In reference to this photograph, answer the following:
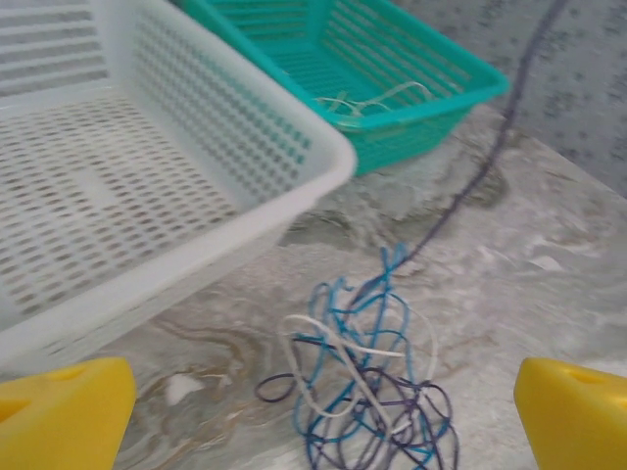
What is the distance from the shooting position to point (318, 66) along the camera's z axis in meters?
0.569

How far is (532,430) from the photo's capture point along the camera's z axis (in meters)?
0.088

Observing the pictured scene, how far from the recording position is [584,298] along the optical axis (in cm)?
37.1

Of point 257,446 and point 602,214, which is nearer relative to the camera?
point 257,446

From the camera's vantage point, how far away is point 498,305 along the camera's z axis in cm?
34.3

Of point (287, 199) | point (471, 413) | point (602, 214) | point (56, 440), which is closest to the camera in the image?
point (56, 440)

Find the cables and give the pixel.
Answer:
(364, 391)

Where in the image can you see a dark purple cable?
(500, 147)

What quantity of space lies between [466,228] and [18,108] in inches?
18.05

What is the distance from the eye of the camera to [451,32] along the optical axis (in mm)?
680

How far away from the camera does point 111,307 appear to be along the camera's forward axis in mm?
159

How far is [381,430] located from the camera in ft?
0.828

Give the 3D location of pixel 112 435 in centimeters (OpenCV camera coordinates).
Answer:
(-4.7, 4.5, 8.6)

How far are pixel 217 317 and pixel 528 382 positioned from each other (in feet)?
0.748

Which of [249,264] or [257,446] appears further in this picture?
[249,264]

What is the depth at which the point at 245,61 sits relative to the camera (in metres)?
0.315

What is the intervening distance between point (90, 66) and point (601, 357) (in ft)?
1.799

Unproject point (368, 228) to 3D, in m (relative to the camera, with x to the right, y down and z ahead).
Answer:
(0.049, -0.007, 0.372)

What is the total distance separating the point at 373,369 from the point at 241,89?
24.1cm
